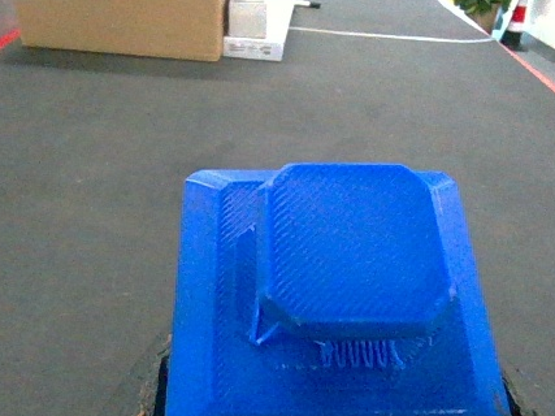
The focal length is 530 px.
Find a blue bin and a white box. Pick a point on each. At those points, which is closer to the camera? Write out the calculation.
Blue bin: pixel (334, 365), depth ≈ 6.8 cm
White box: pixel (268, 50), depth ≈ 120.0 cm
Depths: 6.8 < 120.0
Closer to the camera: blue bin
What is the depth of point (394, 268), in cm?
6.7
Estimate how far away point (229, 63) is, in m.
1.186
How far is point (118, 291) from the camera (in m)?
0.540
